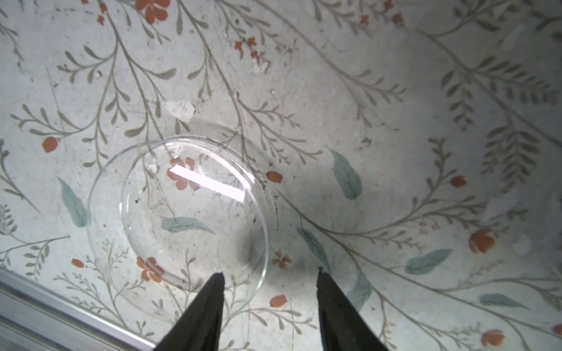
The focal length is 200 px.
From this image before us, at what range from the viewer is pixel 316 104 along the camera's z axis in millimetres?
91

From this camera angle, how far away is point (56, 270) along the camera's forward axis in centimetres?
12.8

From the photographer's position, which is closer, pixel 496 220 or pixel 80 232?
pixel 496 220

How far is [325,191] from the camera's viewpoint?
0.100 meters

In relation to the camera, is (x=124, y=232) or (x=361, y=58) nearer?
(x=361, y=58)

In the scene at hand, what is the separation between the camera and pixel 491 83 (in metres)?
0.083

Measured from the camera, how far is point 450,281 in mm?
103

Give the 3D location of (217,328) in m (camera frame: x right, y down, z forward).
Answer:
(-0.023, 0.063, 0.085)

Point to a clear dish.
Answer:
(182, 219)

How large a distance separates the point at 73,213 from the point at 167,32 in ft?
0.368

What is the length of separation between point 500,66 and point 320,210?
0.308 feet

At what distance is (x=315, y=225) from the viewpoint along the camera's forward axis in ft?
0.341

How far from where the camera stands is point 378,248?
0.103 meters

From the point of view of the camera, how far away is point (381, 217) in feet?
0.326

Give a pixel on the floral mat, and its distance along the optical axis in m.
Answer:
(395, 121), 0.090 m

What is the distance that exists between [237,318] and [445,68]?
0.533 feet

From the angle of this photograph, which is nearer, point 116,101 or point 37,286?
point 116,101

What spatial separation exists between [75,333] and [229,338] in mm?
112

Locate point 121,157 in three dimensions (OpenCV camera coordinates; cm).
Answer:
(-8.1, -0.7, 10.7)
